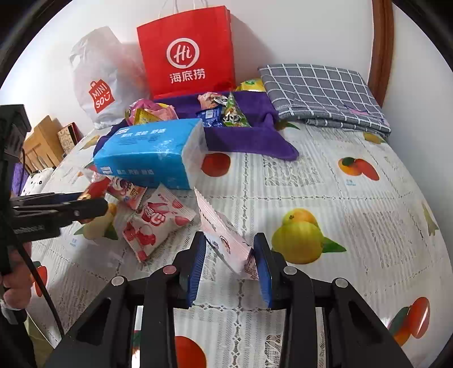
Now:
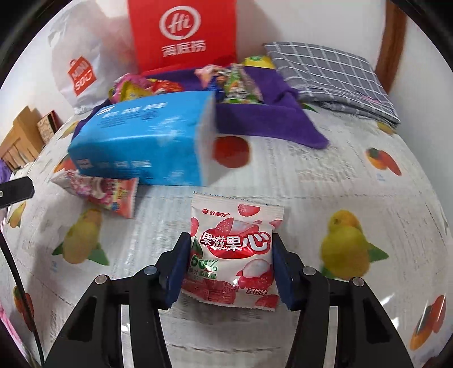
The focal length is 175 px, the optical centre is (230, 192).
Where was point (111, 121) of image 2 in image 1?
[127, 140]
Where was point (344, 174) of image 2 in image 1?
[309, 180]
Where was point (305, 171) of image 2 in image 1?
[272, 179]
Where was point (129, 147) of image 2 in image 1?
[139, 160]
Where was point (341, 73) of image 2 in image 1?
[330, 89]
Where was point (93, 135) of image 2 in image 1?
[114, 150]
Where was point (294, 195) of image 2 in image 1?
[257, 196]
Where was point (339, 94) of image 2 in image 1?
[321, 110]
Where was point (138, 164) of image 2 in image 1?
[145, 172]
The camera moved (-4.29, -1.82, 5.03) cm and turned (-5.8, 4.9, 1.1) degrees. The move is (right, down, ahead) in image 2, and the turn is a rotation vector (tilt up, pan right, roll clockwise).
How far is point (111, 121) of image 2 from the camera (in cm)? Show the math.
In image 1: (127, 140)
Lens distortion: too large to triangulate
Depth by eye ≈ 12.9 cm
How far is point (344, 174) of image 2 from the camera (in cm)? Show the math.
In image 1: (309, 180)
Lens distortion: too large to triangulate
Depth by eye ≈ 16.2 cm
